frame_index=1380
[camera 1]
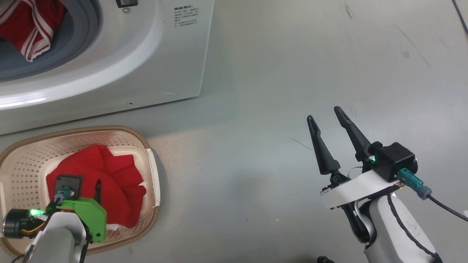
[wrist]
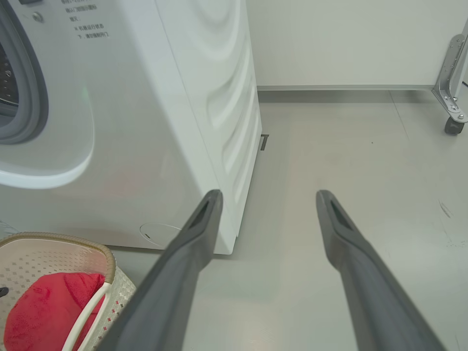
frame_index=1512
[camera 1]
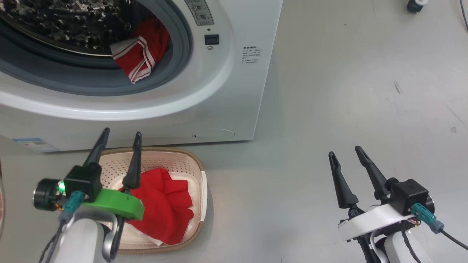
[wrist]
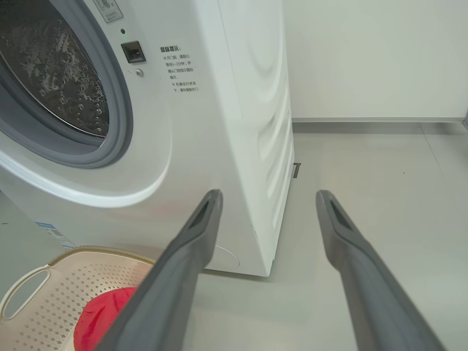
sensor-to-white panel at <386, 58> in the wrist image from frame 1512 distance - 738 mm
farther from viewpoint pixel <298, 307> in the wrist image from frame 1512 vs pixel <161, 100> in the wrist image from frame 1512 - Pixel <298, 307> in the wrist image from frame 1512
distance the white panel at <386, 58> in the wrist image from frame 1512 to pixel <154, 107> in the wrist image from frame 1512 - 774 mm
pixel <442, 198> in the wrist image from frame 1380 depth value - 534 mm
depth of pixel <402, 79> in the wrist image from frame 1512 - 754 mm
